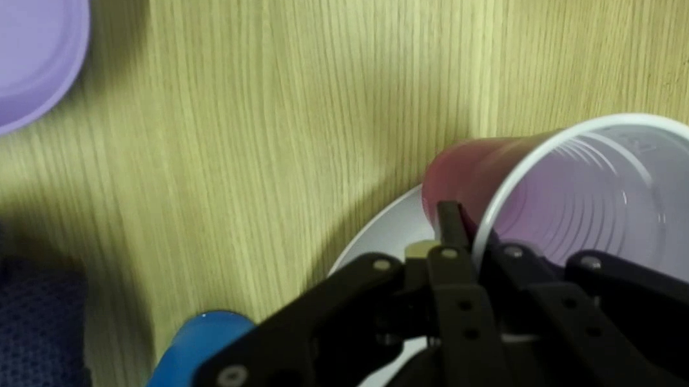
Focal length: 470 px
> I want to know how far the cup located at 611,194 is from the camera. In millimetres, please. Reply in plain English.
It's 192 millimetres away.
> what is distance of the spot at pixel 458,288 to the camera
In millimetres, please. Reply in plain English.
100 millimetres, roughly.
> How far is it from the cup located at 611,194 over to the spot at pixel 529,289 in millimetres? Reply in plain English.
About 117 millimetres apart.
